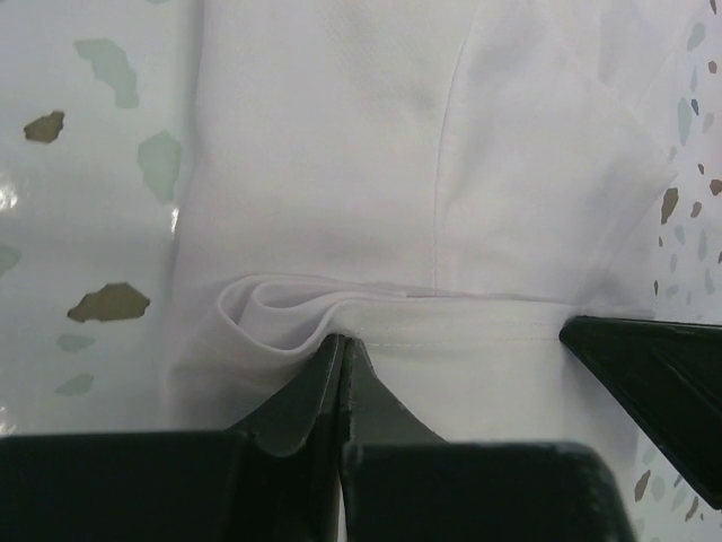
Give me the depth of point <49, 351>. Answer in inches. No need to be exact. 4 in
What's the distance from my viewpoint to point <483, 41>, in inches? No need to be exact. 7 in
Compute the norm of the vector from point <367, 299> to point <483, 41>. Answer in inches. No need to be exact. 4 in
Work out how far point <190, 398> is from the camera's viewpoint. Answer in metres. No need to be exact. 0.13 m
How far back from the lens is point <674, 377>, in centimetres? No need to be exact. 17 cm
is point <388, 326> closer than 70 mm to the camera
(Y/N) N
